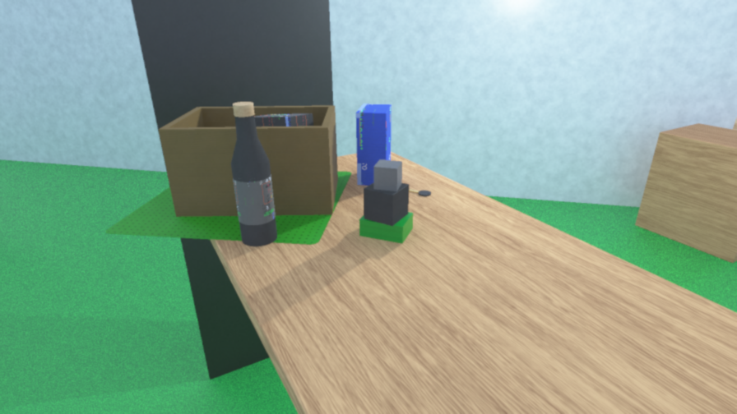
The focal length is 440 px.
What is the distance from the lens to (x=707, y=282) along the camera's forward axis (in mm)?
2222

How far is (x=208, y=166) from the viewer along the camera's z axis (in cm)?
80.3

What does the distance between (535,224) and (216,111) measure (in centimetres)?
69.1

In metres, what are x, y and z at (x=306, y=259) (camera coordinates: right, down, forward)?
(-0.098, 0.084, 0.693)

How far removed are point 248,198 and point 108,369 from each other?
4.797 ft

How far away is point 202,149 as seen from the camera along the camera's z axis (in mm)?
790

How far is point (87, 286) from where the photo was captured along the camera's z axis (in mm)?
2239

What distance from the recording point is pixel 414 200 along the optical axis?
0.91m

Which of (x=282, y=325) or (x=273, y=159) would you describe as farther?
(x=273, y=159)

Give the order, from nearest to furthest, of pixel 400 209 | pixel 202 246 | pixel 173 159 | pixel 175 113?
pixel 400 209 < pixel 173 159 < pixel 175 113 < pixel 202 246

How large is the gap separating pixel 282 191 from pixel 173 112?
65.1cm

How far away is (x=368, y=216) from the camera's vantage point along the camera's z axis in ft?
2.45

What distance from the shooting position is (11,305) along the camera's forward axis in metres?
2.09

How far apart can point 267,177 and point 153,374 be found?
137.3cm

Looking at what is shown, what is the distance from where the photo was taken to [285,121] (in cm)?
83.0

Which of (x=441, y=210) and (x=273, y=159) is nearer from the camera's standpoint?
(x=273, y=159)

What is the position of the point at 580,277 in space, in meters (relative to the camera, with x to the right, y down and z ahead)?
(0.309, 0.103, 0.642)
